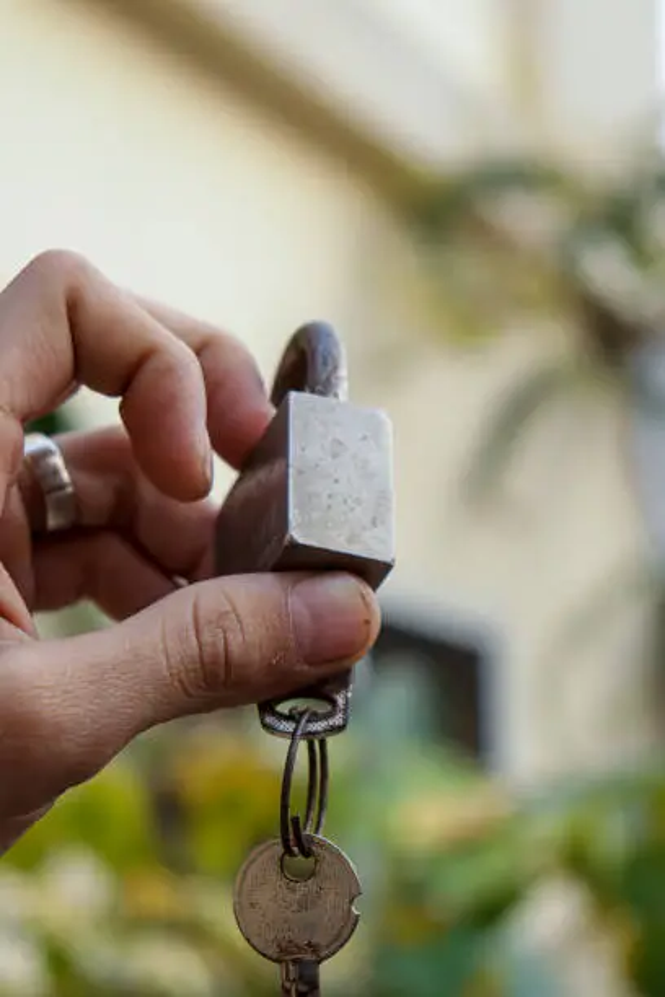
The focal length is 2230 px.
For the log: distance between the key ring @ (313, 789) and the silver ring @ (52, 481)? They're about 9.9cm apart.
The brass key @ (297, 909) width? It's about 2.0cm across.
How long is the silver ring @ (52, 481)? I'd put the silver ring @ (52, 481) at 2.0cm.
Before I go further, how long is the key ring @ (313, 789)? That's around 2.6cm.
